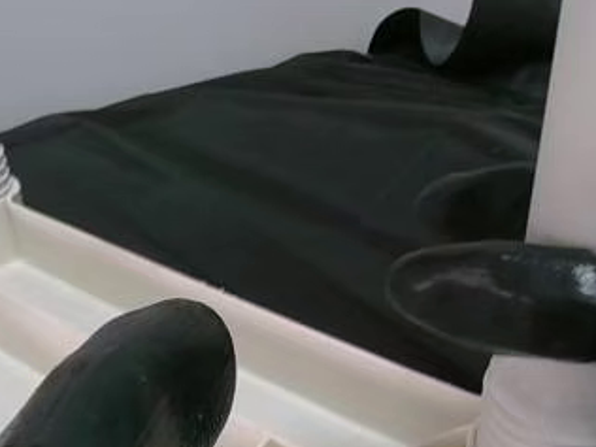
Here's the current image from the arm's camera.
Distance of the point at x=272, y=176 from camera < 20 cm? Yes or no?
no
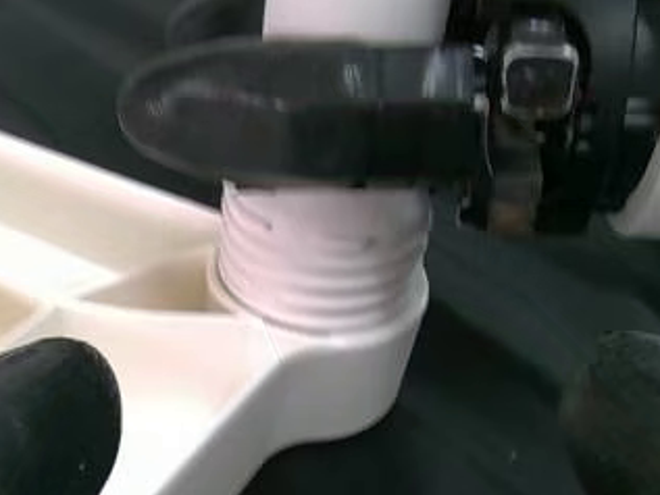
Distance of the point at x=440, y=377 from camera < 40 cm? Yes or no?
yes
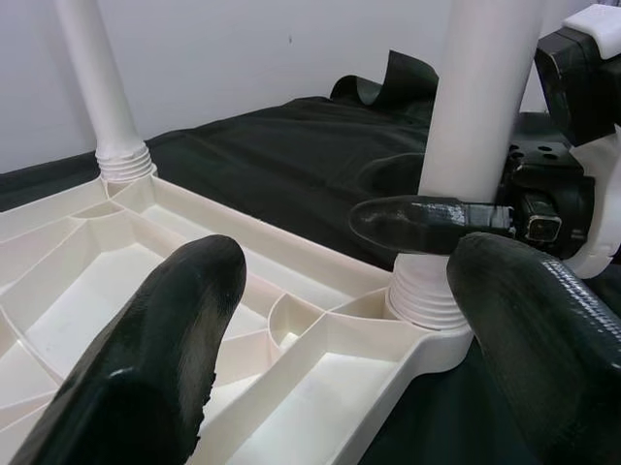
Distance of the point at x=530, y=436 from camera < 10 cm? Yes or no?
yes
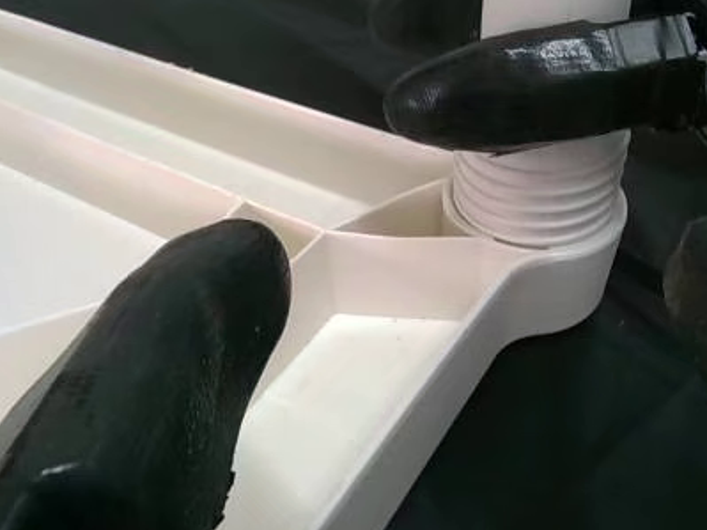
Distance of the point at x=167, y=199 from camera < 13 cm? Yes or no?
no
